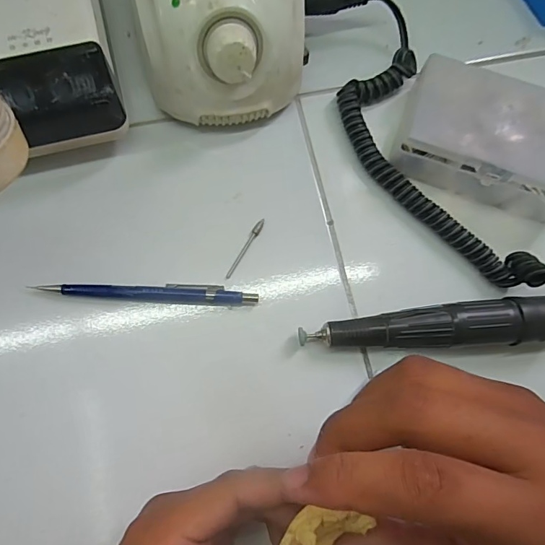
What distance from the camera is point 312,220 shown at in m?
0.283

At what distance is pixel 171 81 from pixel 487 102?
0.196m

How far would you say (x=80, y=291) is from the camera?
247 mm

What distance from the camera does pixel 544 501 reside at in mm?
123

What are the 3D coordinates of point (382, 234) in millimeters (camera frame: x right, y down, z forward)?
(71, -24, 279)

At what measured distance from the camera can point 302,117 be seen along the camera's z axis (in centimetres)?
29.9

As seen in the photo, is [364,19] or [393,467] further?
[364,19]

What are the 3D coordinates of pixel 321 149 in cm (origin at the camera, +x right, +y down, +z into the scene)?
(3.3, -8.5, 29.3)

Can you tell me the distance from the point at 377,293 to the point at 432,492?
161 millimetres

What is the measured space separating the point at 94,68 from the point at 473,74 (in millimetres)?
229

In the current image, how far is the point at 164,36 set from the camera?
238mm

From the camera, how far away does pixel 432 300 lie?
10.67 inches

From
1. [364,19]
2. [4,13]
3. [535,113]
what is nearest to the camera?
[4,13]

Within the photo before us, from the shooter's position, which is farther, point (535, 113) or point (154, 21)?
point (535, 113)

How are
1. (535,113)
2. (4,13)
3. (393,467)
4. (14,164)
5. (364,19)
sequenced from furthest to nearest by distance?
(364,19) > (535,113) > (4,13) > (14,164) > (393,467)

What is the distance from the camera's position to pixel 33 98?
0.221 m

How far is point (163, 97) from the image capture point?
0.881ft

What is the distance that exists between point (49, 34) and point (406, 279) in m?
0.251

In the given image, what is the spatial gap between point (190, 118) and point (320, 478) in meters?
0.231

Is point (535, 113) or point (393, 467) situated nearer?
point (393, 467)

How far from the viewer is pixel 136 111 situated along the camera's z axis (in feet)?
0.935

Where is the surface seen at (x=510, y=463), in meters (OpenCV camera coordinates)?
(0.074, 0.060, 0.131)

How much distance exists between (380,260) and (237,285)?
94 millimetres
